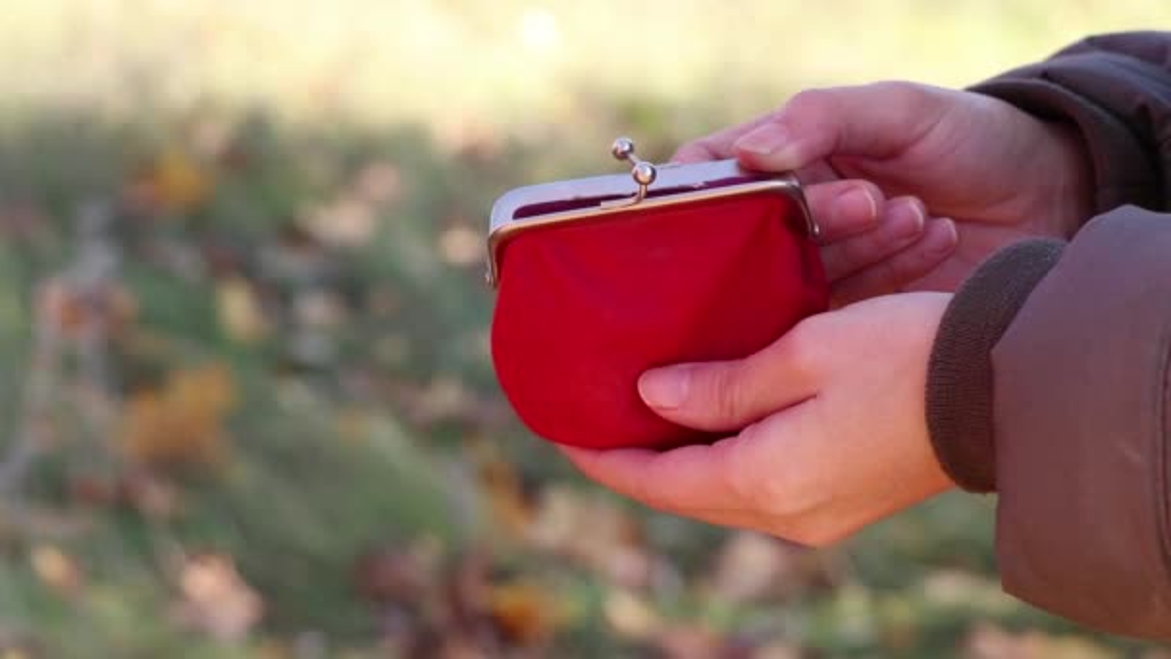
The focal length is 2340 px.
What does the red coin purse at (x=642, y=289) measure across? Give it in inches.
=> 4.1 in
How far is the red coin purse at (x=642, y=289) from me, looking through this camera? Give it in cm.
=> 69.3 cm
